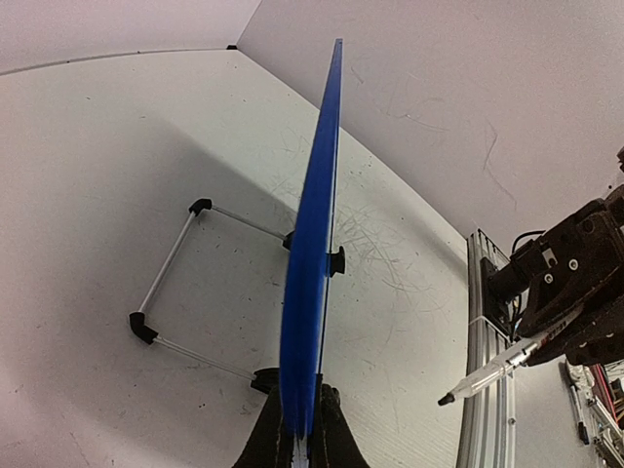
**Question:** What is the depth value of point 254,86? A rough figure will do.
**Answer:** I'd say 63 cm.

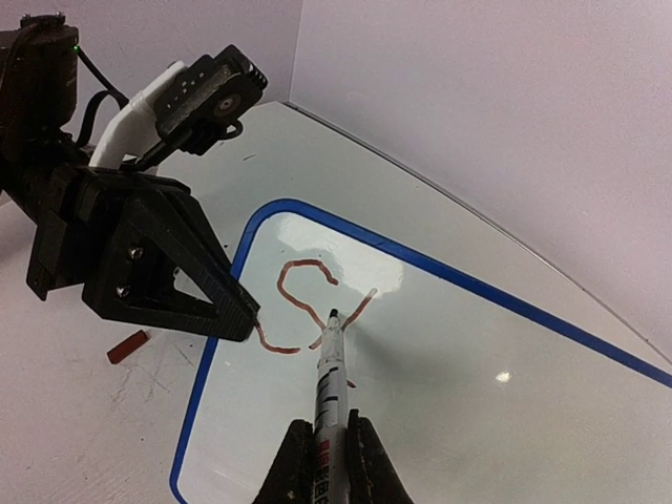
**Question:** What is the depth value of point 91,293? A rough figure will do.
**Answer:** I'd say 14 cm.

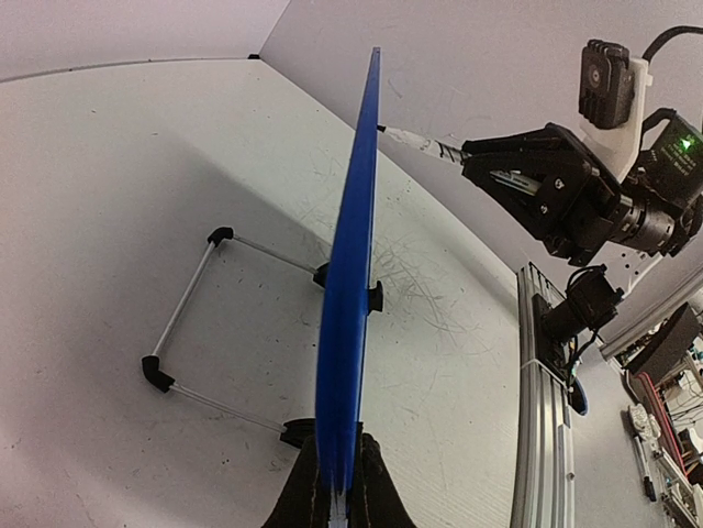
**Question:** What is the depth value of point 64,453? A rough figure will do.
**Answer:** I'd say 15 cm.

